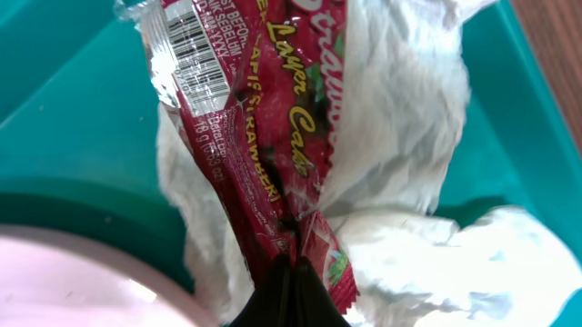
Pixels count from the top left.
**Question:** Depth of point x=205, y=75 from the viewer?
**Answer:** 0.088 m

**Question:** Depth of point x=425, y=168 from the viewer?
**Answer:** 0.114 m

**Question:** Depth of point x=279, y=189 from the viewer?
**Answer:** 0.090 m

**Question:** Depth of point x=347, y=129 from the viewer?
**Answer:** 0.106 m

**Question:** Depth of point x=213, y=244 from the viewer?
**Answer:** 0.116 m

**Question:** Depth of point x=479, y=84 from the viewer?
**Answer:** 0.105 m

